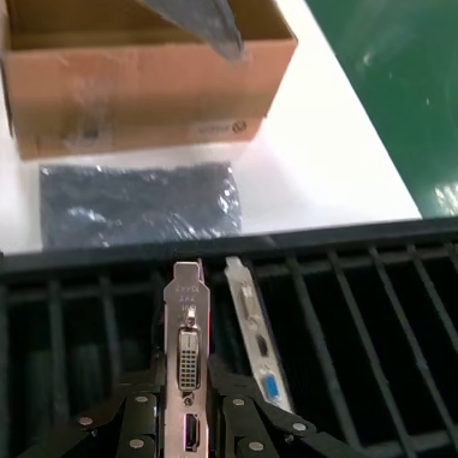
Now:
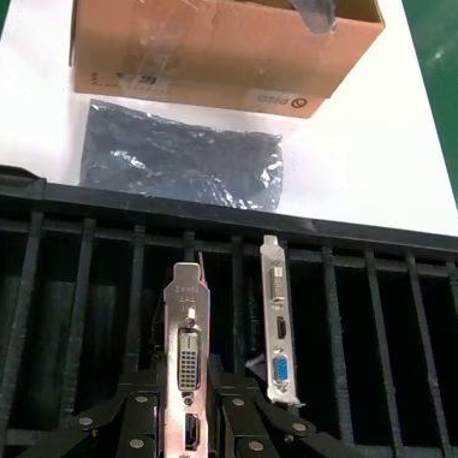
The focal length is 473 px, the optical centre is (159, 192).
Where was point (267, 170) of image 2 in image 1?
[223, 196]
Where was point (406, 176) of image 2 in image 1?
[356, 174]
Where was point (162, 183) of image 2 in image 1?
[124, 231]
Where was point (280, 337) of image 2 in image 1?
[263, 355]
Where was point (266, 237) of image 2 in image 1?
[228, 259]
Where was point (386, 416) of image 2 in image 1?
[386, 411]
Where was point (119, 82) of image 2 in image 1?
[64, 143]
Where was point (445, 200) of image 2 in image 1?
[397, 189]
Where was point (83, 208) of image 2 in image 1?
[45, 272]
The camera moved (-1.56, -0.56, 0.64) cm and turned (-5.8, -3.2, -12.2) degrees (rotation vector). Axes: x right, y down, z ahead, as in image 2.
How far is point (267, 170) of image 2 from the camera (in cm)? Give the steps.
In image 1: (223, 196)
Lens distortion: small
Without the rotation = (223, 196) rotated by (5.8, 3.2, 12.2) degrees = (253, 165)
Parallax in x = 253 - 267 = -14 px
Pixels from centre = 253 - 159 = 94 px
Depth = (focal length · move right - pixels from centre · move ahead) / parallax = (473 · (-1.56) - 94 · 0.64) / (-14) = (-737.88 - 60.16) / (-14) = -798.04 / (-14) = 57.0 cm
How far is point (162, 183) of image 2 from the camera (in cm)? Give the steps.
In image 1: (124, 231)
Lens distortion: small
Without the rotation = (124, 231) rotated by (5.8, 3.2, 12.2) degrees = (148, 178)
Parallax in x = 148 - 162 = -14 px
Pixels from centre = 148 - 159 = -11 px
Depth = (focal length · move right - pixels from centre · move ahead) / parallax = (473 · (-1.56) - (-11) · 0.64) / (-14) = (-737.88 - (-7.04)) / (-14) = -730.84 / (-14) = 52.2 cm
